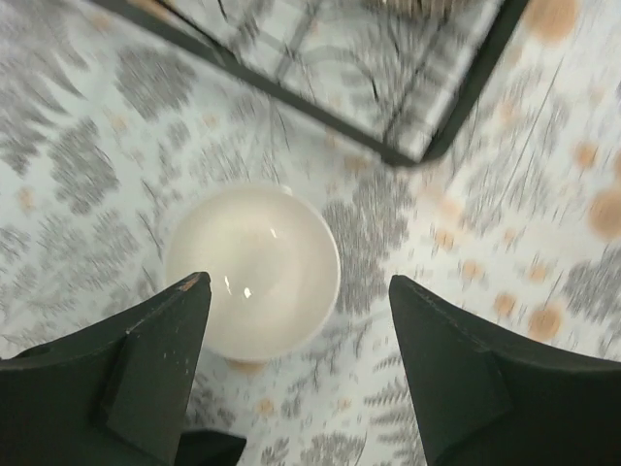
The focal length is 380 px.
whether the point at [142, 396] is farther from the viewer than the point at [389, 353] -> Nope
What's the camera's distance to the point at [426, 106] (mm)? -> 305 mm
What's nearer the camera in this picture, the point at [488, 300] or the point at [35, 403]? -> The point at [35, 403]
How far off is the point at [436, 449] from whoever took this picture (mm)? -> 99 mm
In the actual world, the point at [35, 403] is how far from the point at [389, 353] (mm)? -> 302 mm
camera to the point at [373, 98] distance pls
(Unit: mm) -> 303 mm
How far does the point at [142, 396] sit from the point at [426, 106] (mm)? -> 293 mm
